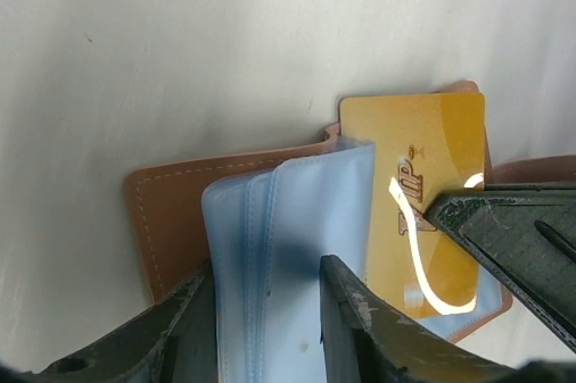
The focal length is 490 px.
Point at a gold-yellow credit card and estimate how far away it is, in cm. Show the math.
Location: (424, 127)
Opposite edges: (411, 96), (422, 317)
Size in pixels = √((422 - 411)² + (317 - 96)²) = 221 px
Physical size ≈ 8.3 cm
Distance = focal length · physical size / size in pixels = 490 · 8.3 / 221 = 18.4 cm
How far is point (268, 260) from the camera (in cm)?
14.7
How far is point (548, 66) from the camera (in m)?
0.227
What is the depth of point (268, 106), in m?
0.157
